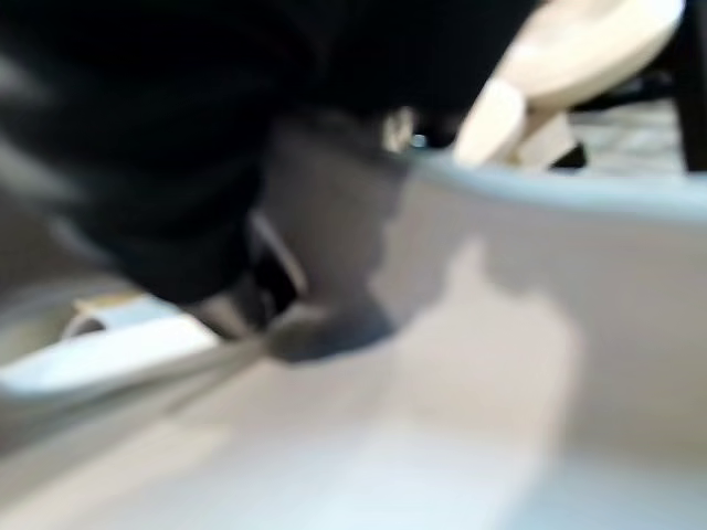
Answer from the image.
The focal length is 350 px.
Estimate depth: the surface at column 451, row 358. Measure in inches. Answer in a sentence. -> The surface at column 451, row 358 sits 3.9 in from the camera.
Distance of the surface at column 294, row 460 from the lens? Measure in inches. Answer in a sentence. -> The range from the camera to the surface at column 294, row 460 is 3.7 in.
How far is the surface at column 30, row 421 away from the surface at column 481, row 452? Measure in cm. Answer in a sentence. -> Between the surface at column 30, row 421 and the surface at column 481, row 452, the distance is 14.4 cm.
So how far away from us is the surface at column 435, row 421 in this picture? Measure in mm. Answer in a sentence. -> The estimated depth of the surface at column 435, row 421 from the camera is 94 mm.
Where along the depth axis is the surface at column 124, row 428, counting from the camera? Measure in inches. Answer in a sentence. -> Measured from the camera, the surface at column 124, row 428 is 4.4 in away.
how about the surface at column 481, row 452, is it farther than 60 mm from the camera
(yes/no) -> yes
